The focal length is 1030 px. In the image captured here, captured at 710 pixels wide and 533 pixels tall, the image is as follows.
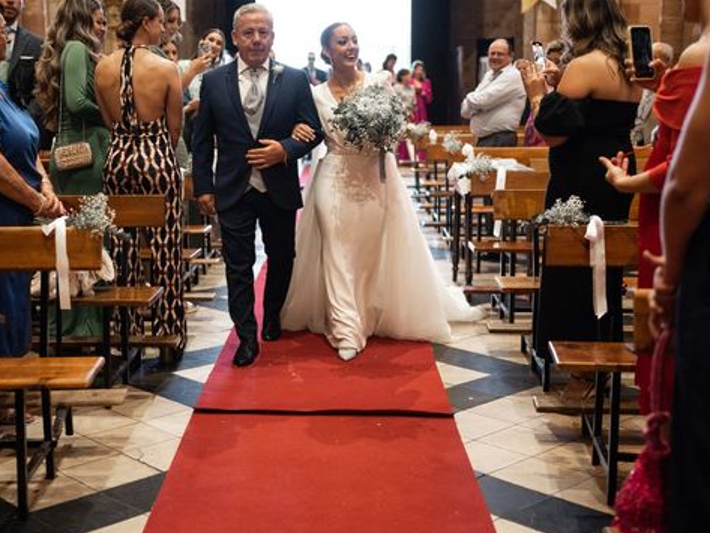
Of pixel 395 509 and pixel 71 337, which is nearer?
pixel 395 509

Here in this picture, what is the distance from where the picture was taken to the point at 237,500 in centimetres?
407

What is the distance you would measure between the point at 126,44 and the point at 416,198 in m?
10.2

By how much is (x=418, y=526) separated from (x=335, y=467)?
2.21ft

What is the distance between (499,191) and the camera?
22.3 feet

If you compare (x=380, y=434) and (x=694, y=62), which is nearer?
(x=694, y=62)

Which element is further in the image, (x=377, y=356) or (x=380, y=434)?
(x=377, y=356)

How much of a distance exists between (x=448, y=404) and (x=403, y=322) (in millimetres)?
1414

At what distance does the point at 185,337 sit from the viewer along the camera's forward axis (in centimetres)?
645

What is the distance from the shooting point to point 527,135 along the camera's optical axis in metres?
10.00

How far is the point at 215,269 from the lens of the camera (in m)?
9.73

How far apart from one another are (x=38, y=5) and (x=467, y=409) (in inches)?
424

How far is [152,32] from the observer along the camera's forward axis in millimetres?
5865

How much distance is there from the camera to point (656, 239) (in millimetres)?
3881

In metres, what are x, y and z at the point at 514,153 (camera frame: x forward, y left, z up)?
(9.24, -1.42, 1.01)

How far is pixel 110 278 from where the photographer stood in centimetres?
519

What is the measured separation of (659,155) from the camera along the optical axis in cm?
392

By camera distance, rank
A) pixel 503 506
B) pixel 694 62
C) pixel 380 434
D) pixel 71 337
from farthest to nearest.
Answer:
pixel 71 337 > pixel 380 434 > pixel 503 506 > pixel 694 62

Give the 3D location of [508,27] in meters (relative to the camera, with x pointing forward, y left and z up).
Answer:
(24.77, -3.67, 5.73)

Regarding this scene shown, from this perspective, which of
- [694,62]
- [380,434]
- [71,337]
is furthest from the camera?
[71,337]

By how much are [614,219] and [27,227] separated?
2856 mm

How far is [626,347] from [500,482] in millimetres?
776

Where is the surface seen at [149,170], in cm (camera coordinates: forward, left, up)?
(592, 120, 56)
